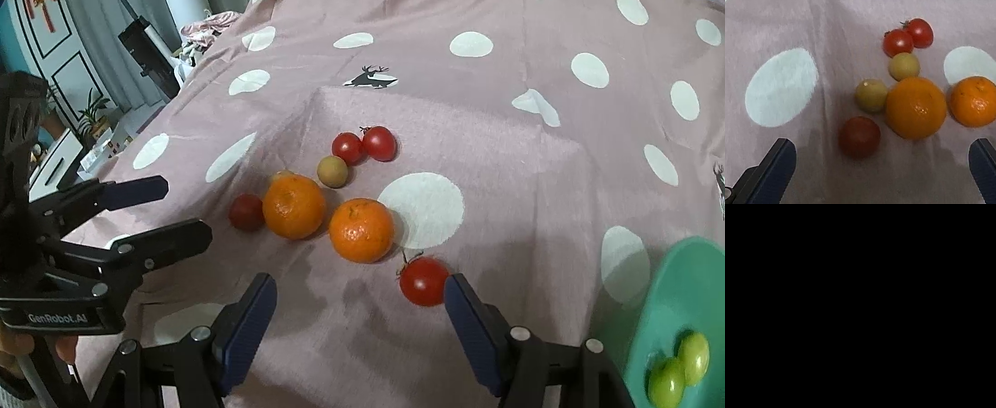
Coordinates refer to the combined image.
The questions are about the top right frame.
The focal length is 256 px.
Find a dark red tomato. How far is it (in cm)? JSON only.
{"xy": [859, 137], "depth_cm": 16.7}
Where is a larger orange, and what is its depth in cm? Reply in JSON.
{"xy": [915, 108], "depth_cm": 17.1}
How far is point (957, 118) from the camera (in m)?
0.200
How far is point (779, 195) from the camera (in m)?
0.088
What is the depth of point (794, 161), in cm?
10.7
